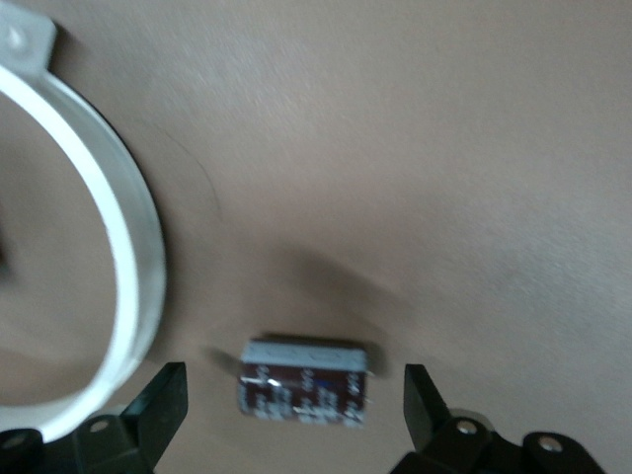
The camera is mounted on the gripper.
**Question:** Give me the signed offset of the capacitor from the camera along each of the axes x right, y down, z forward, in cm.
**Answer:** (-0.4, 5.2, 13.9)

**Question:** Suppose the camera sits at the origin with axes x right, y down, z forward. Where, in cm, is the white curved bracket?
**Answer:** (-7.3, -2.5, 13.1)

